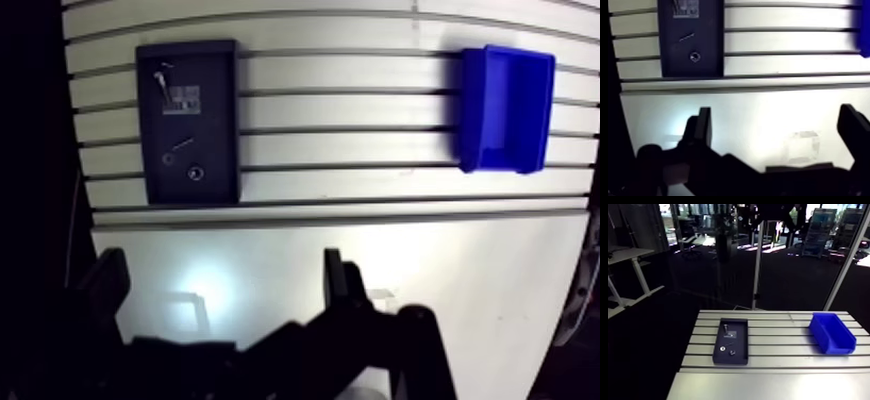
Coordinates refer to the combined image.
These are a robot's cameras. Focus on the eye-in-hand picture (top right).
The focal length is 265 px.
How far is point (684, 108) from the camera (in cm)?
57.0
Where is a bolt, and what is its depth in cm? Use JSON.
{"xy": [674, 0], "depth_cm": 47.7}
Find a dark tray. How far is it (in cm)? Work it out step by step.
Pixel: (710, 26)
Endpoints: (658, 24), (723, 24)
Apparent size = 723 - 658 = 65 px
True size ~ 12.7 cm
Distance from the camera = focal length * true size / apparent size = 265 * 12.7 / 65 = 51.8 cm
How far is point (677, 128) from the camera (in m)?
0.59
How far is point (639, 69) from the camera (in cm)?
54.7
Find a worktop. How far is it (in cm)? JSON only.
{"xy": [783, 98], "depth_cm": 56.2}
